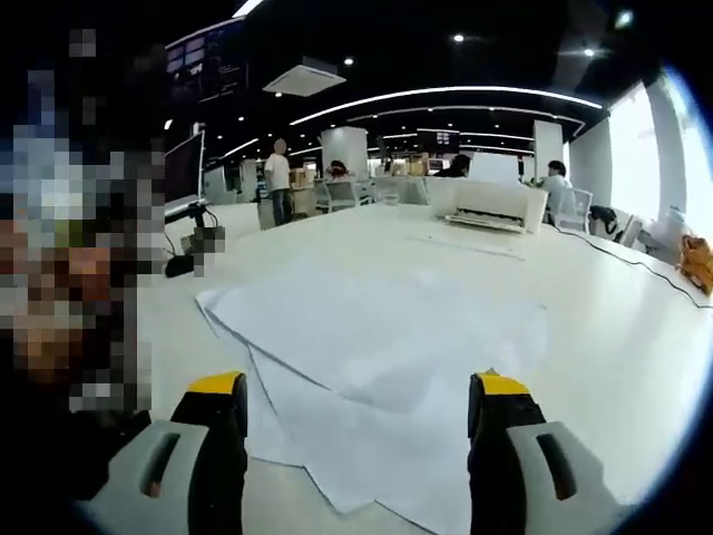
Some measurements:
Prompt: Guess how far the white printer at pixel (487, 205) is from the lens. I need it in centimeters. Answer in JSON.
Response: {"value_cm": 67.5}

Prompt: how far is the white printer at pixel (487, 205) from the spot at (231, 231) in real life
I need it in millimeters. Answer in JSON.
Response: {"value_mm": 1972}

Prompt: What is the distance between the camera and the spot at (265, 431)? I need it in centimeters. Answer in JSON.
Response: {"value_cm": 12.1}

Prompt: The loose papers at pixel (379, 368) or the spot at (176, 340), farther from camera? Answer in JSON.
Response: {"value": "spot at (176, 340)"}

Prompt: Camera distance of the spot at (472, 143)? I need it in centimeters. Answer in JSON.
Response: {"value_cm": 471.1}

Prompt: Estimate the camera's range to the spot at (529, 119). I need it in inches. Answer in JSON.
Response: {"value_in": 135.5}

